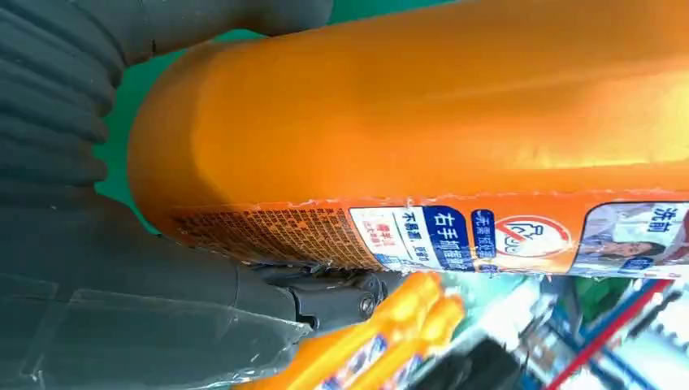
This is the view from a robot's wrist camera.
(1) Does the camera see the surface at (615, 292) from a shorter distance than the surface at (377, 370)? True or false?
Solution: False.
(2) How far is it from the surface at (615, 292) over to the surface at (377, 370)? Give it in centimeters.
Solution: 266.0
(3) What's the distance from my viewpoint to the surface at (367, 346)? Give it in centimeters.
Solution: 37.6
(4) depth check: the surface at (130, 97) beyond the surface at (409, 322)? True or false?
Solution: False.
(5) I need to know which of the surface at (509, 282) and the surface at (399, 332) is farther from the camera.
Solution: surface at (509, 282)
